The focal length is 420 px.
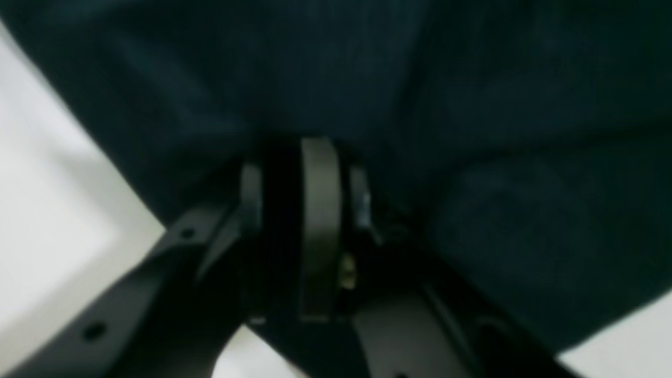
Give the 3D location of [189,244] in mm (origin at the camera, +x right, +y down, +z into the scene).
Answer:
(-27, 10, 76)

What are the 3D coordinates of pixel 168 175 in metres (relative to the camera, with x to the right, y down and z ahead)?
(-0.046, -0.004, 0.112)

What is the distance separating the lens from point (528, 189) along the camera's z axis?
0.479 feet

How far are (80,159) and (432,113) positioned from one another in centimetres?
11.0

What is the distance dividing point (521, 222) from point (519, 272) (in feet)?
0.056

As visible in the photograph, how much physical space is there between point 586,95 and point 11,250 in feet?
0.643

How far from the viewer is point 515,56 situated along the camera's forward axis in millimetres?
143

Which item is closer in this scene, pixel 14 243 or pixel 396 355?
pixel 396 355

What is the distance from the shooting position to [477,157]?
141 millimetres

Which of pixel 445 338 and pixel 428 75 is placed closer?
pixel 445 338

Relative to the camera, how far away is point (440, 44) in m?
0.134

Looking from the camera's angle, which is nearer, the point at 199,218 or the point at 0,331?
the point at 199,218

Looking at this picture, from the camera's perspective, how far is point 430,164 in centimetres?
13.7

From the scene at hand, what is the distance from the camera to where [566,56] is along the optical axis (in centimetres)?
14.8

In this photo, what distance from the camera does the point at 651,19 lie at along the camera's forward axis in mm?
156

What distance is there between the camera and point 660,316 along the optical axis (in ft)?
0.592

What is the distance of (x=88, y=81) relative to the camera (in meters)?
0.107

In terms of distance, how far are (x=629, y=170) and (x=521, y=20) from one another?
6.6 cm

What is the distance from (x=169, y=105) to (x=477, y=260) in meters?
0.106

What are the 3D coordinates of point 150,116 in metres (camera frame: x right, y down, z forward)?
(-0.050, -0.020, 0.109)
